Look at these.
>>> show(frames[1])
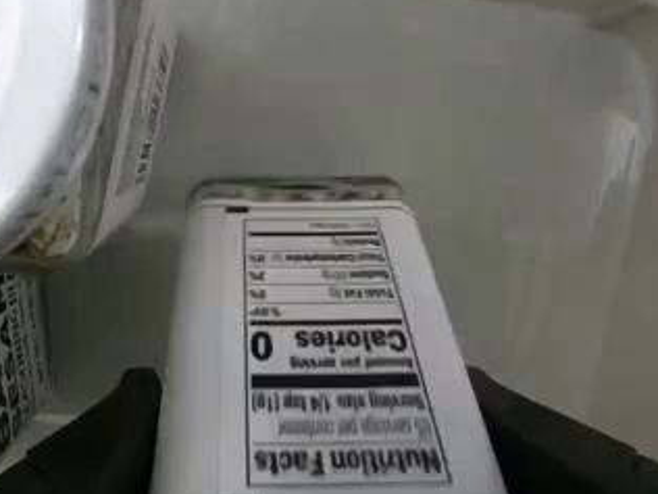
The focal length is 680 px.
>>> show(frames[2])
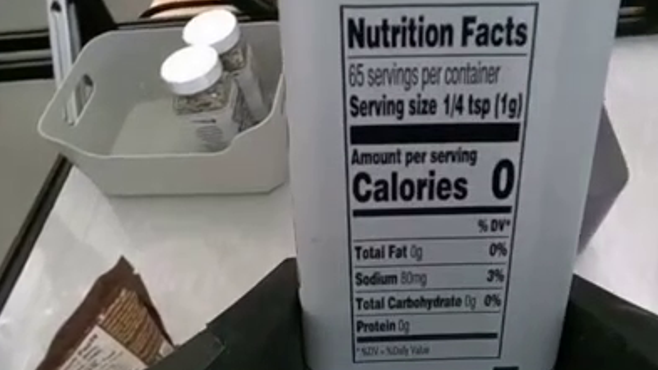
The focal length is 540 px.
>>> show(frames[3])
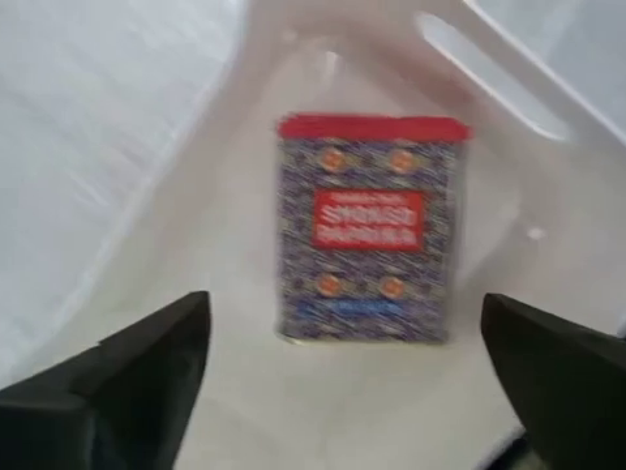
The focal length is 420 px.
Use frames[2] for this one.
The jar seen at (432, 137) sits 77 millimetres from the camera.
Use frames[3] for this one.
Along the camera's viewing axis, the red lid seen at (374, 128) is 137 millimetres out.
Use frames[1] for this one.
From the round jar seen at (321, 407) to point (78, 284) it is 84 millimetres.
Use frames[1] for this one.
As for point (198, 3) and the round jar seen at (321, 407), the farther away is point (198, 3).
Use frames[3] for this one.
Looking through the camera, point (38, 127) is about 189 millimetres away.
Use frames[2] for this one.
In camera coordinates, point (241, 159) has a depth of 438 millimetres.
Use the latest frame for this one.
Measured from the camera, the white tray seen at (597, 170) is 184 millimetres away.
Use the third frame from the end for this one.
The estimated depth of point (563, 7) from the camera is 155 millimetres.
